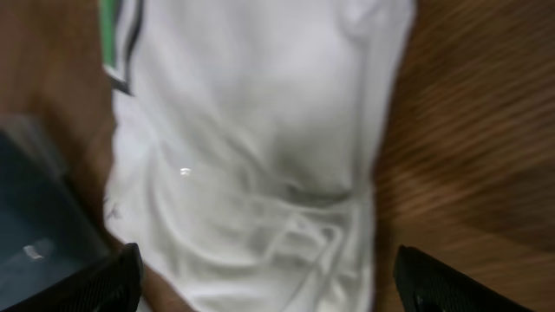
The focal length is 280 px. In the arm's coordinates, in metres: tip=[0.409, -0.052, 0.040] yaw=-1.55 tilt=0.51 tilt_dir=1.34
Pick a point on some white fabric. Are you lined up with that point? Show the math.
White fabric: at (251, 118)
Spot straight below the gripper: (304, 222)
Gap right in the picture ≈ -0.018 m
Gap up in the picture ≈ 0.043 m
Picture right, in the arm's axes = (cos(yaw), sin(yaw)) = (cos(-1.55), sin(-1.55)) = (0.021, -1.000)
Picture up, in the arm's axes = (-sin(yaw), cos(yaw)) = (1.000, 0.021)
Move = gap right × picture right + gap up × picture up = -0.018 × (0.021, -1.000) + 0.043 × (1.000, 0.021) = (0.043, 0.019) m
New position = tip + move = (0.409, -0.052) + (0.043, 0.019) = (0.452, -0.033) m
Length of the move = √(0.043² + 0.019²) = 0.047 m
Lined up (within 0.02 m)? 0.047 ≥ 0.02, so no
